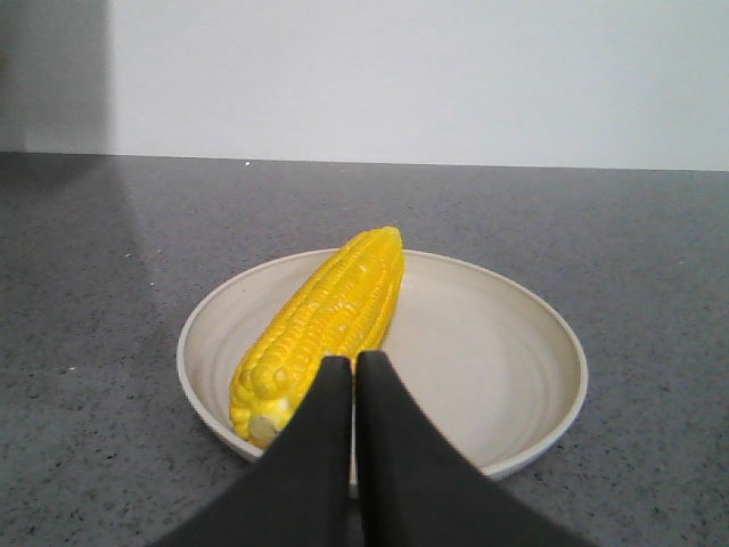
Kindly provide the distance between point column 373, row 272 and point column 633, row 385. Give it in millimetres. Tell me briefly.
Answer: Around 143 mm.
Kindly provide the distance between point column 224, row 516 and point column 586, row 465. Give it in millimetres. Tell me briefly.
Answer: Around 216 mm.
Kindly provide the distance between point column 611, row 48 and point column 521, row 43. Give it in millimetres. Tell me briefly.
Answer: Around 94 mm.
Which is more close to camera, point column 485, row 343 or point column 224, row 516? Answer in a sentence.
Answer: Point column 224, row 516 is nearer.
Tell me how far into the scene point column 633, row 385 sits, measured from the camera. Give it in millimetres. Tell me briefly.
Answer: 285 mm, roughly.
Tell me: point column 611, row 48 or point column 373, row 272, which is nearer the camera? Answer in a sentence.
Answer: I'd say point column 373, row 272.
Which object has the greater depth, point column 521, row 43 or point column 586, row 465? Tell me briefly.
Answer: Probably point column 521, row 43.
